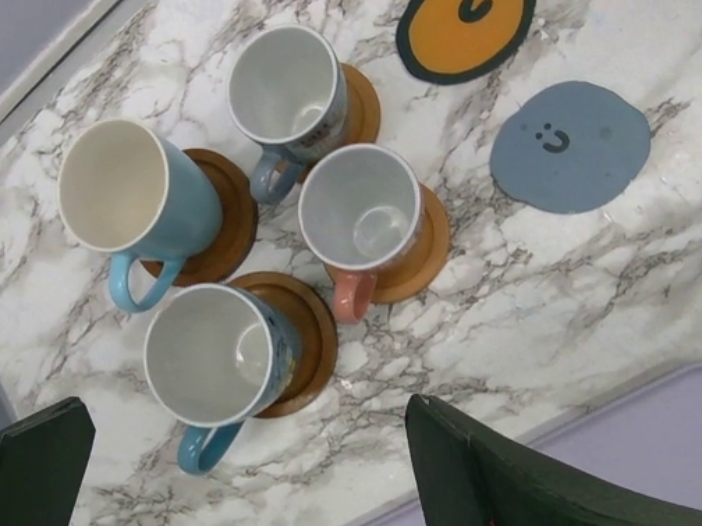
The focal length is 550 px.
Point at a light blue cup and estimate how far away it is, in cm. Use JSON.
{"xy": [137, 201], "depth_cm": 37.3}
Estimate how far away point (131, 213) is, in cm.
37.3
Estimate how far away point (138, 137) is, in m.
0.34
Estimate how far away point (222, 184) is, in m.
0.42
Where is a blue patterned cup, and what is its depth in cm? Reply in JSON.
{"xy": [289, 103], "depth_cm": 37.7}
